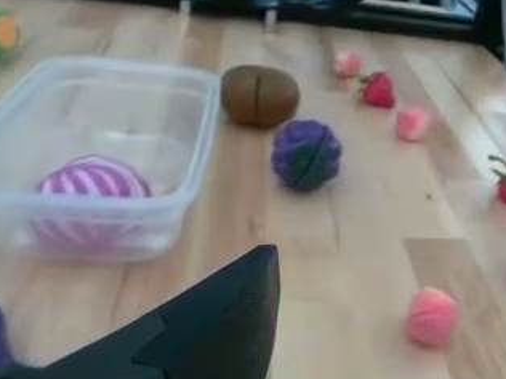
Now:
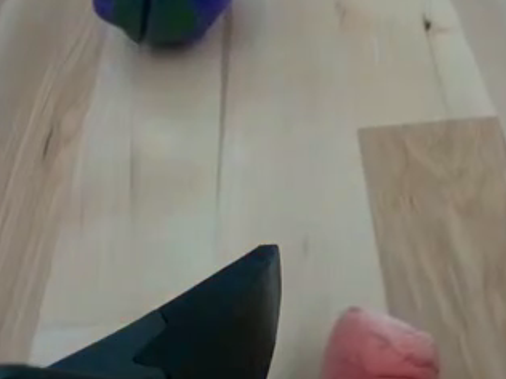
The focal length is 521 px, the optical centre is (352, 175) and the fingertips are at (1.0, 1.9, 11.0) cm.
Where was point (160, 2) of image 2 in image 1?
[313, 169]
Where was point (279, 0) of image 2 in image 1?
[353, 177]
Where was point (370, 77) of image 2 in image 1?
[404, 217]
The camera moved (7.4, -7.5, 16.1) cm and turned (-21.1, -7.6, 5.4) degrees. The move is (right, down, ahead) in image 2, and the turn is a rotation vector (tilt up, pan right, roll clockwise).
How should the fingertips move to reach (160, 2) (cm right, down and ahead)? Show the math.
In image 1: (313, 169)
Lens distortion: small
With the camera's turn undone = (313, 169) rotated by (21.1, 7.6, -5.4) degrees = (373, -32)
Shift in x = 373 − 160 = 213 px
Pixels from centre = 373 − 352 = 21 px
Depth = (focal length × move right − pixels from centre × move ahead) ÷ shift = (521 × 7.4 − 21 × 16.1) ÷ 213 = (3855.4 − 338.1) ÷ 213 = 3517.3 ÷ 213 = 16.5 cm
Right of the camera = (x − centre x) × depth ÷ focal length = (160 − 352) × 16.5 ÷ 521 = -6.1 cm
Down from the camera = (y − centre y) × depth ÷ focal length = (2 − 175) × 16.5 ÷ 521 = -5.5 cm
Offset = (right, down, depth) − fingertips = (-6.1, -5.5, 16.5) − (1.0, 1.9, 11.0) = (-7.1, -7.4, 5.5) cm
If I closed now, would that point be between the fingertips? no
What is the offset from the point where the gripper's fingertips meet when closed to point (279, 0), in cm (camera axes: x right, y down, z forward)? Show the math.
In image 1: (353, 177)
Lens distortion: small
With the camera's turn undone = (353, 177) rotated by (21.1, 7.6, -5.4) degrees = (416, -28)
Shift in x = 416 − 279 = 137 px
Pixels from centre = 416 − 352 = 64 px
Depth = (focal length × move right − pixels from centre × move ahead) ÷ shift = (521 × 7.4 − 64 × 16.1) ÷ 137 = (3855.4 − 1030.4) ÷ 137 = 2825 ÷ 137 = 20.6 cm
Right of the camera = (x − centre x) × depth ÷ focal length = (279 − 352) × 20.6 ÷ 521 = -2.9 cm
Down from the camera = (y − centre y) × depth ÷ focal length = (0 − 175) × 20.6 ÷ 521 = -6.9 cm
Offset = (right, down, depth) − fingertips = (-2.9, -6.9, 20.6) − (1.0, 1.9, 11.0) = (-3.9, -8.8, 9.6) cm
If I closed now, would that point be between the fingertips? no
